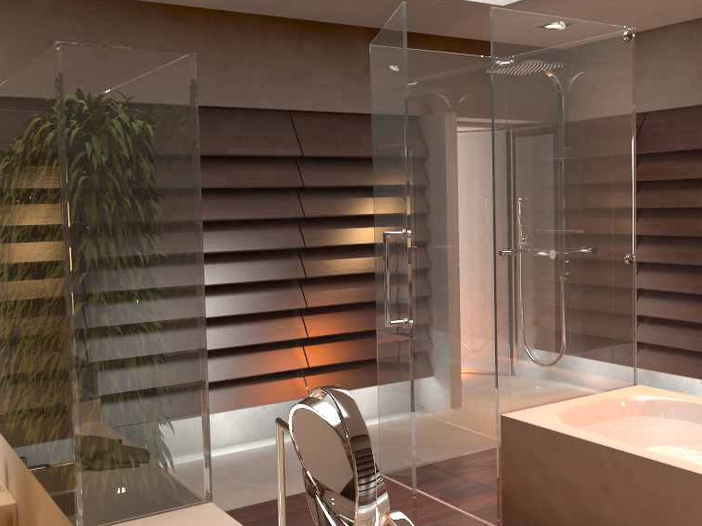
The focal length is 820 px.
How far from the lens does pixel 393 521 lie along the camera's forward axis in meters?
1.15

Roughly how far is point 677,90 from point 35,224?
4546 millimetres

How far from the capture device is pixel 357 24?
4990 mm

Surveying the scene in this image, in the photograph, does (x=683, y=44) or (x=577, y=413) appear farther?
(x=683, y=44)

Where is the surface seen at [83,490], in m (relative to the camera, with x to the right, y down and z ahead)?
(-0.66, 0.56, 2.04)

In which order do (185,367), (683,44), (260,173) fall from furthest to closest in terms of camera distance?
(683,44), (260,173), (185,367)

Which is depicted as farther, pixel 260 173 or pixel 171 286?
pixel 260 173

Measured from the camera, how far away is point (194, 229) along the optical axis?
216 centimetres

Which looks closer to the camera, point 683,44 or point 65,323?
point 65,323

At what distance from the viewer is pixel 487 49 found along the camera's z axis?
5.92 metres

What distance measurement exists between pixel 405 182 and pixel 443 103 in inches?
47.3

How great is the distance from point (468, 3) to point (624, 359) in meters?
2.10

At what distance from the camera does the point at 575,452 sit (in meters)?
3.11

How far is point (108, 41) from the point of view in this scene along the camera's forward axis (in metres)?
4.48

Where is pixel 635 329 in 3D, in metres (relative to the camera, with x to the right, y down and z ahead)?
(1.37, 0.32, 3.92)

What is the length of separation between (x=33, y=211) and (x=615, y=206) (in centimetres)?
261

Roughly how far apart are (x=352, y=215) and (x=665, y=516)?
116 inches

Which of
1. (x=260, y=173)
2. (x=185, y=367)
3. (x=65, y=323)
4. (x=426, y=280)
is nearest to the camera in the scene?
(x=65, y=323)

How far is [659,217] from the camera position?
5.62 metres

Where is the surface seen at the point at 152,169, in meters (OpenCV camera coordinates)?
(-0.51, -0.24, 2.09)

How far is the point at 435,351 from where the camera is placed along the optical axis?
4404mm

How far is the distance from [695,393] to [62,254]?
189 inches

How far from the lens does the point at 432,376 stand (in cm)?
440
